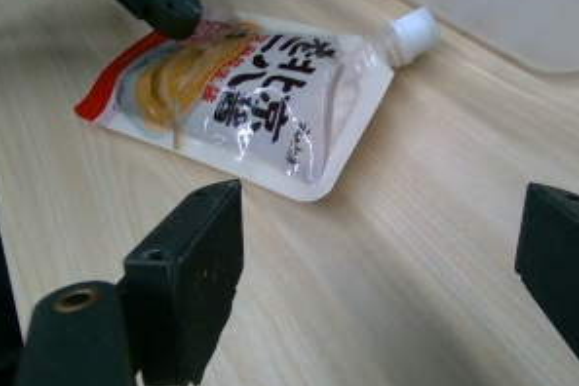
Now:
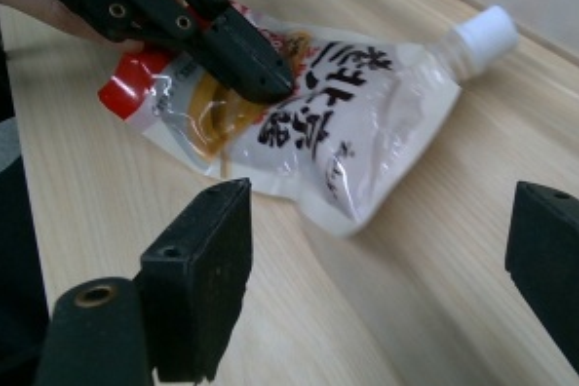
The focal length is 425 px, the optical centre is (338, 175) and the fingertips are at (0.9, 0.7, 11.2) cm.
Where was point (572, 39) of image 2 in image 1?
[481, 27]
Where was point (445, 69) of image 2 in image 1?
[381, 56]
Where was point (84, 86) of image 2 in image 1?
[42, 73]
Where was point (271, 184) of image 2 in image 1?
[231, 160]
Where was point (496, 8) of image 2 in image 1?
[424, 8]
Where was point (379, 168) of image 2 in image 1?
[330, 144]
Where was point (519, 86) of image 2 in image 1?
[439, 66]
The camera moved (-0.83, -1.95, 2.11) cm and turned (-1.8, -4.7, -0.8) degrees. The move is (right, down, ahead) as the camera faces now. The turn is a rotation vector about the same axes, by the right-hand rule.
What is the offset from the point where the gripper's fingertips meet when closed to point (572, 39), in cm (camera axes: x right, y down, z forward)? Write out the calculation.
Match in image 1: (481, 27)
Lens distortion: small
With the camera's turn undone = (481, 27) rotated by (1.8, 4.7, 0.8) degrees = (525, 9)
Parallax in x = 525 − 572 = -47 px
Pixels from centre = 525 − 338 = 187 px
Depth = (focal length × move right − pixels from centre × move ahead) / parallax = (425 × (-0.83) − 187 × 2.11) / (-47) = (-352.75 − 394.57) / (-47) = -747.32 / (-47) = 15.9 cm
Right of the camera = (x − centre x) × depth / focal length = (572 − 338) × 15.9 / 425 = 8.8 cm
Down from the camera = (y − centre y) × depth / focal length = (39 − 175) × 15.9 / 425 = -5.1 cm
Offset = (right, down, depth) − fingertips = (8.8, -5.1, 15.9) − (0.9, 0.7, 11.2) = (7.9, -5.8, 4.7) cm
Would the fingertips close on that exact spot? no
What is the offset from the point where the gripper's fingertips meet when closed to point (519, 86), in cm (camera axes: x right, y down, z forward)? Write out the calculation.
Match in image 1: (439, 66)
Lens distortion: small
With the camera's turn undone = (439, 66) rotated by (1.8, 4.7, 0.8) degrees = (479, 51)
Parallax in x = 479 − 519 = -40 px
Pixels from centre = 479 − 338 = 141 px
Depth = (focal length × move right − pixels from centre × move ahead) / parallax = (425 × (-0.83) − 141 × 2.11) / (-40) = (-352.75 − 297.51) / (-40) = -650.26 / (-40) = 16.3 cm
Right of the camera = (x − centre x) × depth / focal length = (519 − 338) × 16.3 / 425 = 6.9 cm
Down from the camera = (y − centre y) × depth / focal length = (86 − 175) × 16.3 / 425 = -3.4 cm
Offset = (right, down, depth) − fingertips = (6.9, -3.4, 16.3) − (0.9, 0.7, 11.2) = (6.0, -4.1, 5.1) cm
Would the fingertips close on that exact spot? no
